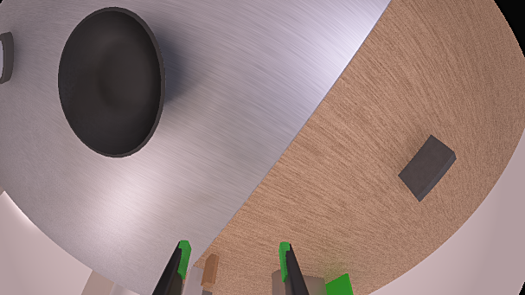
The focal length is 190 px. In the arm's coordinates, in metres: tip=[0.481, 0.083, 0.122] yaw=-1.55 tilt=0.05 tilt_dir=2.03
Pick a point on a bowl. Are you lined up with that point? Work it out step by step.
Bowl: pixel (112, 82)
Where the gripper would land: (241, 182)
Error right in the picture ≈ -0.109 m
Error up in the picture ≈ 0.103 m
Picture right, in the arm's axes = (cos(yaw), sin(yaw)) = (cos(-1.55), sin(-1.55)) = (0.021, -1.000)
Picture up, in the arm's axes = (-sin(yaw), cos(yaw)) = (1.000, 0.021)
Move = error right × picture right + error up × picture up = -0.109 × (0.021, -1.000) + 0.103 × (1.000, 0.021) = (0.101, 0.111) m
Goal = tip + move = (0.481, 0.083) + (0.101, 0.111) = (0.582, 0.194) m
Distance to move = √(0.101² + 0.111²) = 0.150 m
Lined up (within 0.02 m)? 0.150 ≥ 0.02, so no
